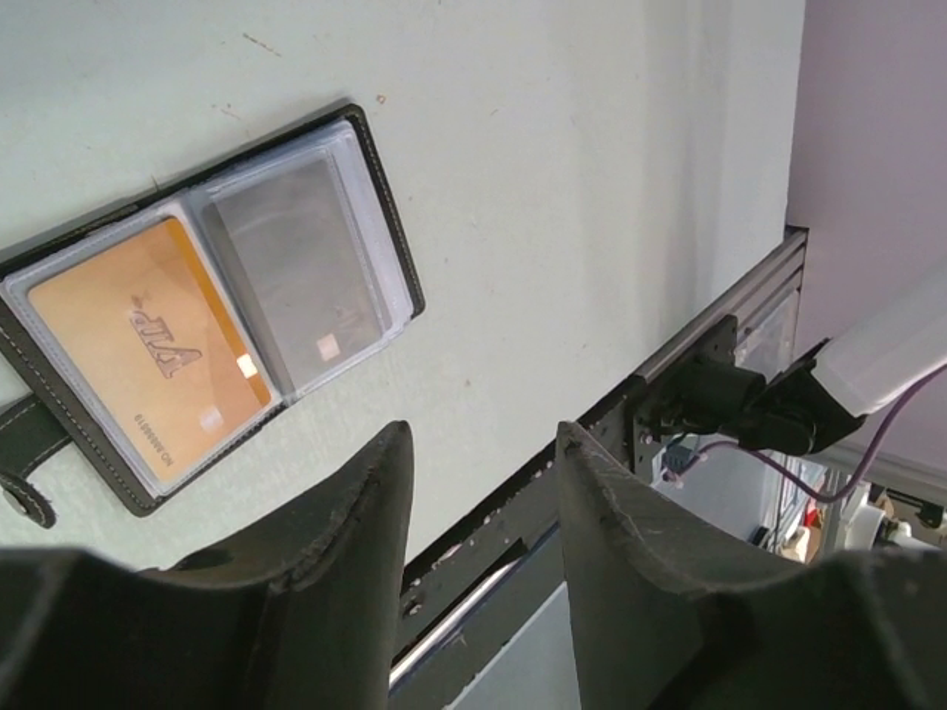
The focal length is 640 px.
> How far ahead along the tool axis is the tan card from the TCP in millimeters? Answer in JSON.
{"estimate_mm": 70}
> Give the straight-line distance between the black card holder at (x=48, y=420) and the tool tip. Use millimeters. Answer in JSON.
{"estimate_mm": 159}
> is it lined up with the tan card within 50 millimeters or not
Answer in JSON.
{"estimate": false}
